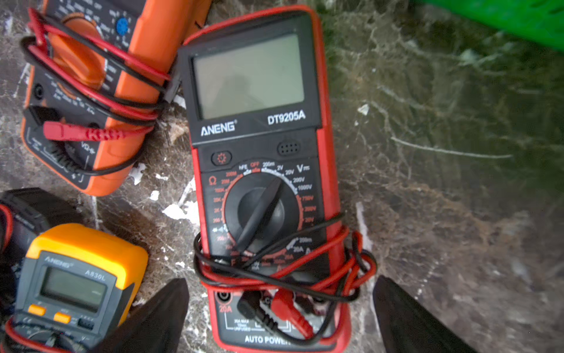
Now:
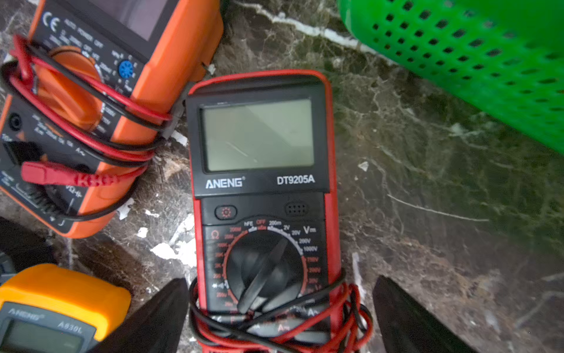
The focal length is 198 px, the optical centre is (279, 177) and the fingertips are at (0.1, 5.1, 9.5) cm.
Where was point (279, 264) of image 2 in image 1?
[274, 204]
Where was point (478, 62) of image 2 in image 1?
out of view
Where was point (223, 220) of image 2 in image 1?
[220, 165]
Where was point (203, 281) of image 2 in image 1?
[204, 227]
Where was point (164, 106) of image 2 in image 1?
[162, 64]
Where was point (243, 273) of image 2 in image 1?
[239, 216]
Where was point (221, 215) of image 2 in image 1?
[217, 161]
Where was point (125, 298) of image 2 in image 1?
[143, 254]
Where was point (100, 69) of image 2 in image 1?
[101, 30]
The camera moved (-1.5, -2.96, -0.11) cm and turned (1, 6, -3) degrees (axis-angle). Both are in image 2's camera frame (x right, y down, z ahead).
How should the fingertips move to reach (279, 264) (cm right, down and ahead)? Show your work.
In image 1: (274, 204)
Lens distortion: small
Without the rotation = (274, 204) rotated by (-1, -6, 3) degrees = (252, 207)
Parallax in y = 207 - 264 = -57 px
Pixels from centre = 207 - 177 = 30 px
Depth = (focal length * move down - pixels from centre * move ahead) / parallax = (198 * (-2.96) - 30 * (-0.11)) / (-57) = (-586.08 - (-3.3)) / (-57) = -582.78 / (-57) = 10.2 cm
Right of the camera ~ 0.0 cm
Down from the camera ~ 4.2 cm
Offset = (right, down, depth) - fingertips = (0.0, 4.2, 10.2) - (0.1, 5.1, 9.5) = (-0.1, -0.9, 0.7) cm
Between the fingers? maybe
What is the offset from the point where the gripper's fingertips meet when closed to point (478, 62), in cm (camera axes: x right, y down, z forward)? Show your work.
In image 1: out of view, so can't triangulate
Depth ~ 9.2 cm
Right of the camera ~ 9.2 cm
Down from the camera ~ -5.0 cm
Offset = (right, down, depth) - fingertips = (9.2, -5.0, 9.2) - (0.1, 5.1, 9.5) = (9.1, -10.1, -0.3) cm
Between the fingers? no
